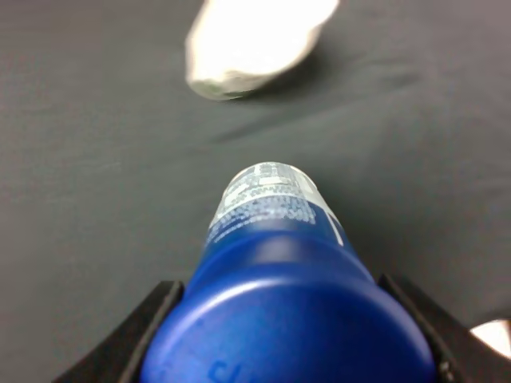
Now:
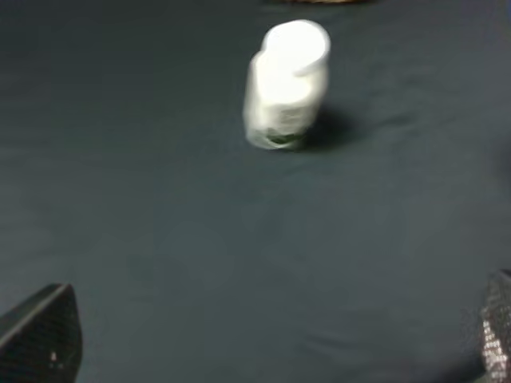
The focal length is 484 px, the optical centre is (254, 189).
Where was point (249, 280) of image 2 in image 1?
[111, 295]
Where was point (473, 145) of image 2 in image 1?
[402, 98]
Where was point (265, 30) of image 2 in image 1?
out of view
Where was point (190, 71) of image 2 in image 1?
out of view
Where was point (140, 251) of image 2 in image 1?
out of view
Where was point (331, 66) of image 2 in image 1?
out of view
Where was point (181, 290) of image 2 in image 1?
[11, 318]
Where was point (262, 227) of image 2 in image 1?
[128, 220]
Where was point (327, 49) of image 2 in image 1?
out of view
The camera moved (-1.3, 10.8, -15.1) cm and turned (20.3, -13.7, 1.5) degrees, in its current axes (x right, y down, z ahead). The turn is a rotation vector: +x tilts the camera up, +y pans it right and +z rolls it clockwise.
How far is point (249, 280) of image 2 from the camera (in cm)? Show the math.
In image 1: (111, 295)
Lens distortion: small
Corrected for the turn = (111, 295) rotated by (-20.3, 13.7, -1.5) degrees = (225, 493)
Disparity in y = 493 - 280 = 213 px
Pixels from centre = 493 - 189 = 304 px
Depth = (focal length × move down - pixels from centre × move ahead) / disparity = (484 × 10.8 - 304 × (-15.1)) / 213 = (5227.2 - (-4590.4)) / 213 = 9817.6 / 213 = 46.1 cm
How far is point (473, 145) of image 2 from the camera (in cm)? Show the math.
In image 1: (402, 98)
Lens distortion: small
Corrected for the turn = (402, 98) rotated by (-20.3, 13.7, -1.5) degrees = (541, 266)
Disparity in y = 266 - 145 = 121 px
Pixels from centre = 266 - 189 = 77 px
Depth = (focal length × move down - pixels from centre × move ahead) / disparity = (484 × 10.8 - 77 × (-15.1)) / 121 = (5227.2 - (-1162.7)) / 121 = 6389.9 / 121 = 52.8 cm
